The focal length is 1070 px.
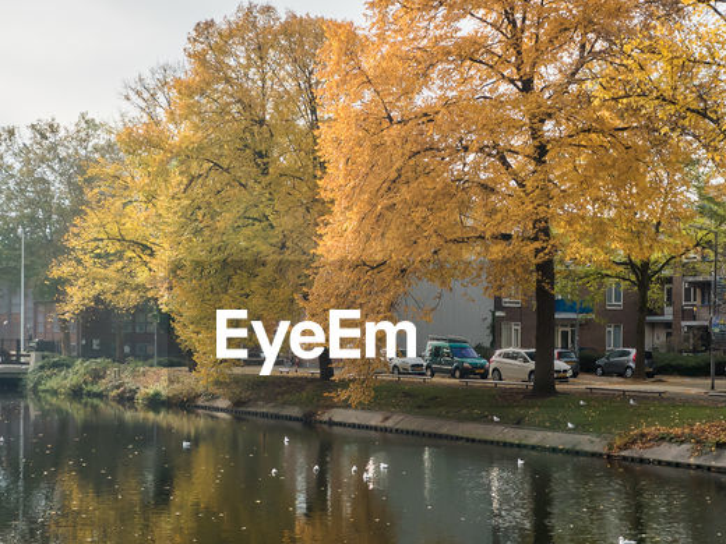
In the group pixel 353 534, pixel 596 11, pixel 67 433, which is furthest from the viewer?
pixel 67 433

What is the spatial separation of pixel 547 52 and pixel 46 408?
3539 cm

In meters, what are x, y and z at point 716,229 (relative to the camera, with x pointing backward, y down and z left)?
(-53.69, -2.17, -18.10)

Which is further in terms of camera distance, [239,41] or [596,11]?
[239,41]

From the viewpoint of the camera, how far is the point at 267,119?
4713cm

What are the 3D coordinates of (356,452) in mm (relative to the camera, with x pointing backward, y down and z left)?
(-33971, 5783, 163)

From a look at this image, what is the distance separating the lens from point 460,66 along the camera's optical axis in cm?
3389

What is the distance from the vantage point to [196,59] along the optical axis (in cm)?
4807

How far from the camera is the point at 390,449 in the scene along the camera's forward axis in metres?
34.9

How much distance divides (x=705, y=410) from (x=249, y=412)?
23.5 meters

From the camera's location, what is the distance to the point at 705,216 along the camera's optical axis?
57.1 metres

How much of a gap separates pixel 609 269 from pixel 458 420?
21452mm

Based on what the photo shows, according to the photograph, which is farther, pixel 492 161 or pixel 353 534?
pixel 492 161

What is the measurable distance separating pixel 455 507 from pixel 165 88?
42610 mm

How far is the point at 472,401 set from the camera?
39.7m

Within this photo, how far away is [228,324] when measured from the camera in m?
46.8

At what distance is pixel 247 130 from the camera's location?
4678 centimetres

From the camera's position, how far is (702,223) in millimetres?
55292

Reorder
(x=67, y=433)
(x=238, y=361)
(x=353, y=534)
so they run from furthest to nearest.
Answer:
(x=238, y=361) > (x=67, y=433) > (x=353, y=534)

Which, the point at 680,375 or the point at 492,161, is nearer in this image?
the point at 492,161

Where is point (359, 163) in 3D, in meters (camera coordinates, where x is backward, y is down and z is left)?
(-34.28, -3.41, 0.06)

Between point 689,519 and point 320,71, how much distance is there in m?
30.1

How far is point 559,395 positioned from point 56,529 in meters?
22.2
